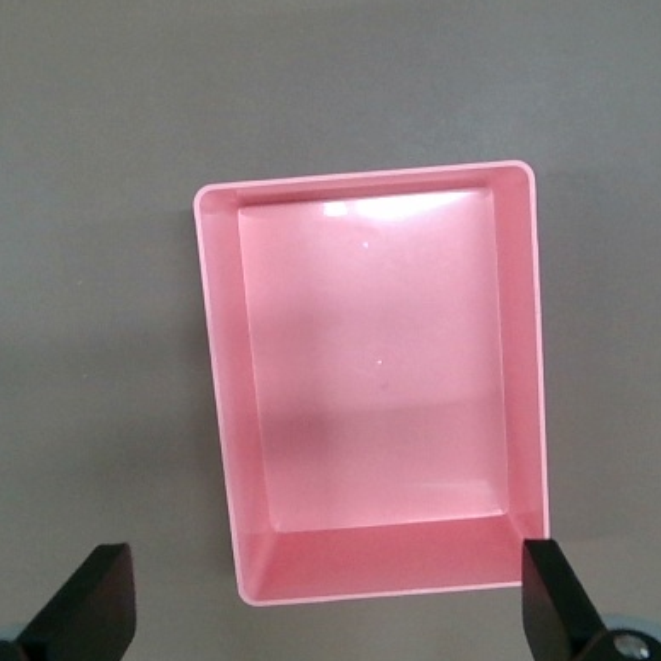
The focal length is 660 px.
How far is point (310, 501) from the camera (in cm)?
59.9
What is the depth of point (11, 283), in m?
0.57
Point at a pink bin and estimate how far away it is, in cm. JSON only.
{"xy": [373, 317], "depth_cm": 57.5}
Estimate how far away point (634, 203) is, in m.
0.56
